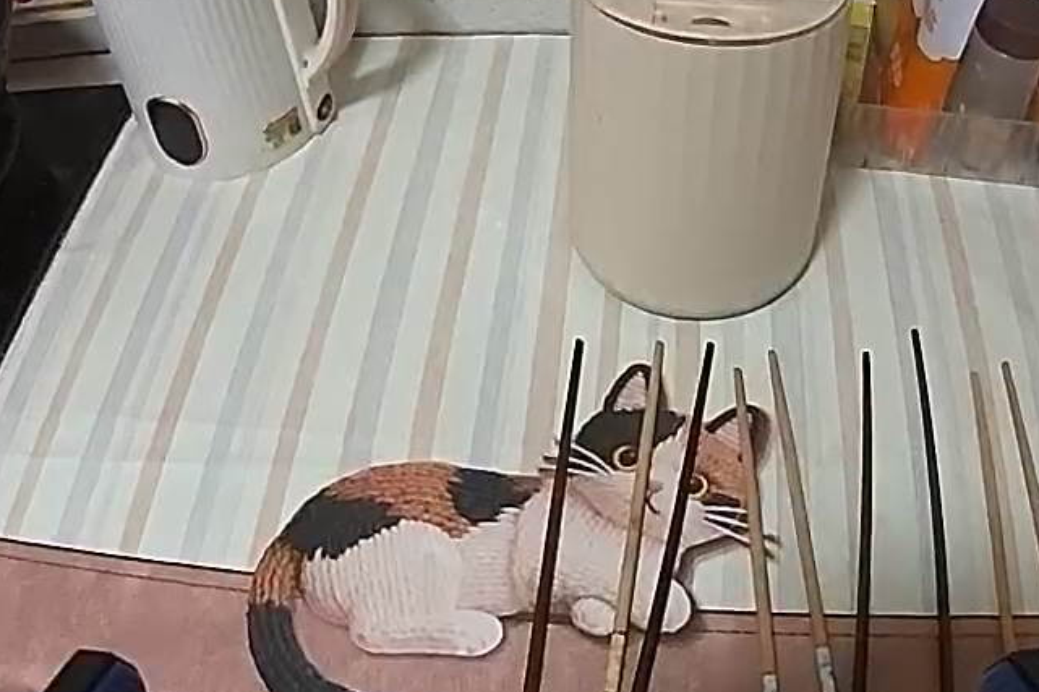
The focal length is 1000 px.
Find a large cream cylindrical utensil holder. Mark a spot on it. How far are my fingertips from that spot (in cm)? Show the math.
Where the fingertips would meet: at (547, 622), depth ≈ 13.1 cm
Large cream cylindrical utensil holder: at (710, 21), depth ≈ 42.8 cm
Forward = object depth − fingertip depth = 42.8 − 13.1 = 29.7 cm
Right of the fingertips ≈ 7.3 cm
Down from the fingertips ≈ -18.9 cm
Total distance = √(forward² + right² + down²) = √(29.7² + 7.3² + (-18.9)²) = 36.0 cm
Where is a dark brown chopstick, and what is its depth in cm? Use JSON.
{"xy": [538, 636], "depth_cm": 46.4}
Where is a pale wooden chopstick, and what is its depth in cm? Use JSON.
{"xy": [827, 679], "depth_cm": 44.1}
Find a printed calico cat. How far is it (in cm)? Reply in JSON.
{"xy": [422, 555], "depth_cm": 49.2}
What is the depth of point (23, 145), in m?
0.69
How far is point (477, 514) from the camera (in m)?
0.51
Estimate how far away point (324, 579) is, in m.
0.49
